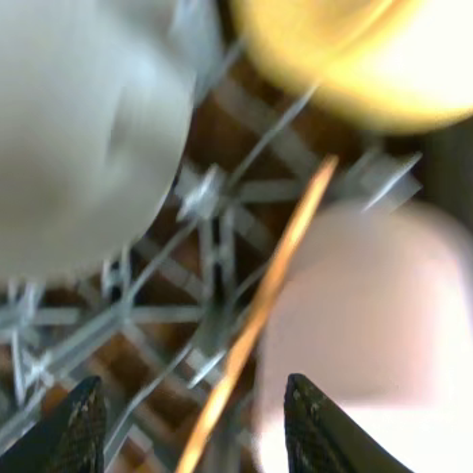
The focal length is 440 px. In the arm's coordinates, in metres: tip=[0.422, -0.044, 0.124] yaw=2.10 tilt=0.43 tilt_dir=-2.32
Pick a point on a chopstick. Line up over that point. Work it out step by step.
Chopstick: pixel (260, 318)
Spot straight below the gripper: (213, 343)
Error right in the image ≈ 0.015 m
Error up in the image ≈ 0.004 m
Image right, in the arm's axes = (cos(yaw), sin(yaw)) = (cos(2.10), sin(2.10)) = (-0.505, 0.863)
Image up, in the arm's axes = (-sin(yaw), cos(yaw)) = (-0.863, -0.505)
Move = error right · image right + error up · image up = 0.015 · (-0.505, 0.863) + 0.004 · (-0.863, -0.505) = (-0.011, 0.011) m
New position = tip + move = (0.422, -0.044) + (-0.011, 0.011) = (0.411, -0.033) m
Length of the move = √((-0.011)² + 0.011²) = 0.016 m
Lined up already (within 0.02 m)? 0.016 < 0.02, so yes
